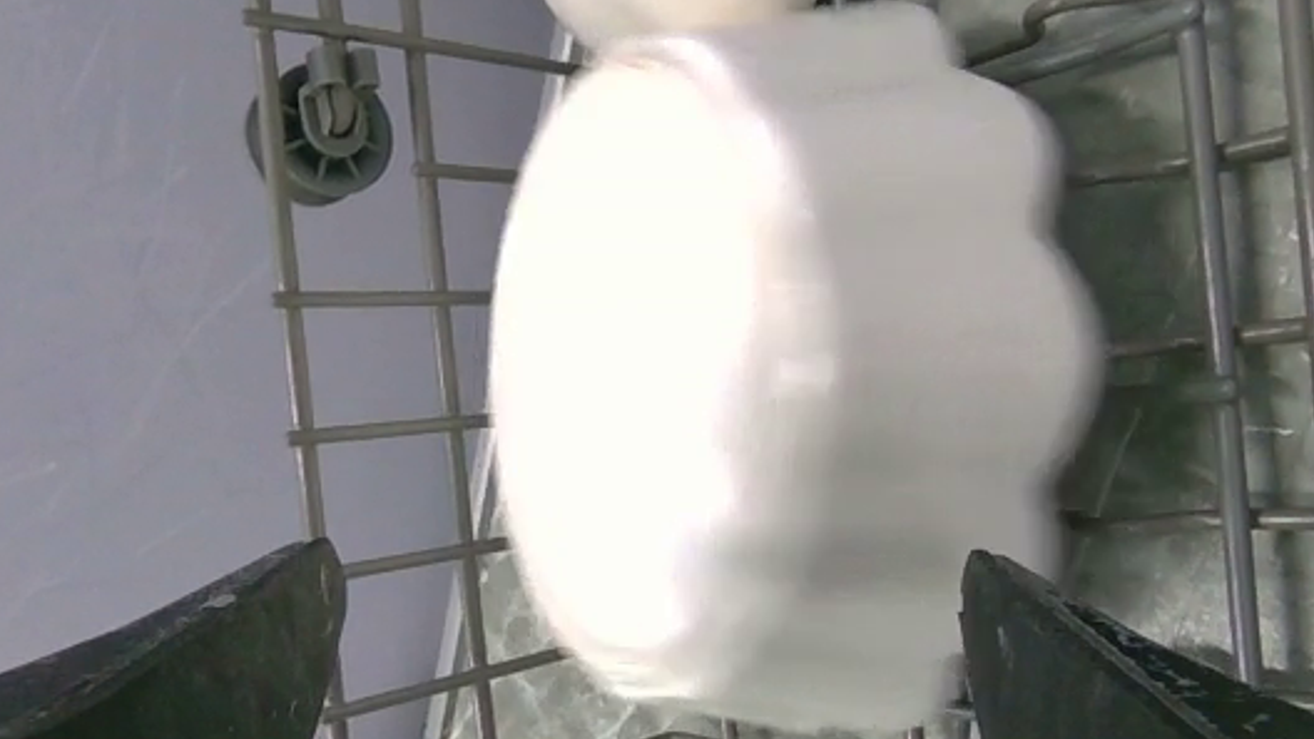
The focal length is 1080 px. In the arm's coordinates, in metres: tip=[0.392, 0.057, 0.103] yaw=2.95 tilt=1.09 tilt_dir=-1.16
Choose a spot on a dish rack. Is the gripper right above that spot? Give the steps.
Dish rack: pixel (1096, 28)
Going straight down, the gripper lands at: (704, 562)
Error right in the picture ≈ 0.021 m
Error up in the picture ≈ 0.087 m
Picture right, in the arm's axes = (cos(yaw), sin(yaw)) = (cos(2.95), sin(2.95)) = (-0.982, 0.190)
Picture up, in the arm's axes = (-sin(yaw), cos(yaw)) = (-0.190, -0.982)
Move = error right × picture right + error up × picture up = 0.021 × (-0.982, 0.190) + 0.087 × (-0.190, -0.982) = (-0.037, -0.081) m
Target = tip + move = (0.392, 0.057) + (-0.037, -0.081) = (0.355, -0.024) m
Distance to move = √((-0.037)² + (-0.081)²) = 0.089 m
Lined up (within 0.02 m)? 0.089 ≥ 0.02, so no
